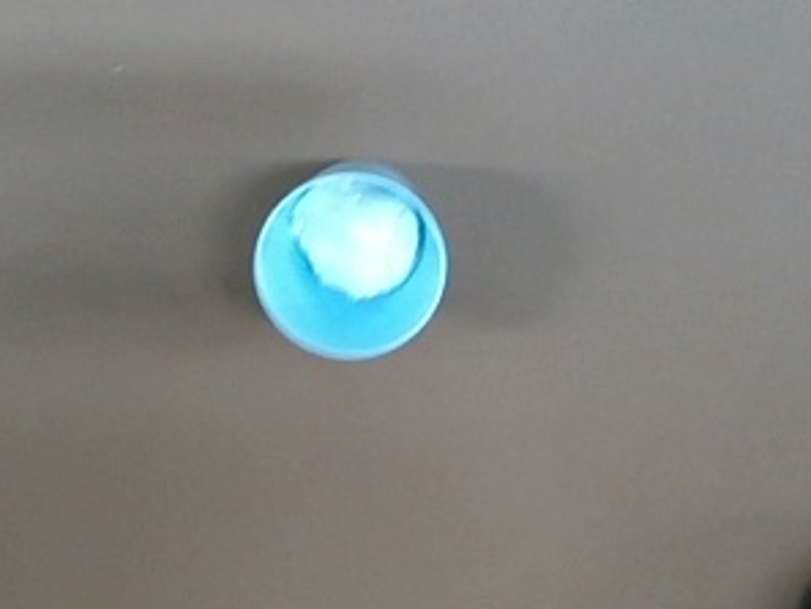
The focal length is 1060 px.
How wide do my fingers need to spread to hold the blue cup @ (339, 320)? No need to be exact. 8 cm.
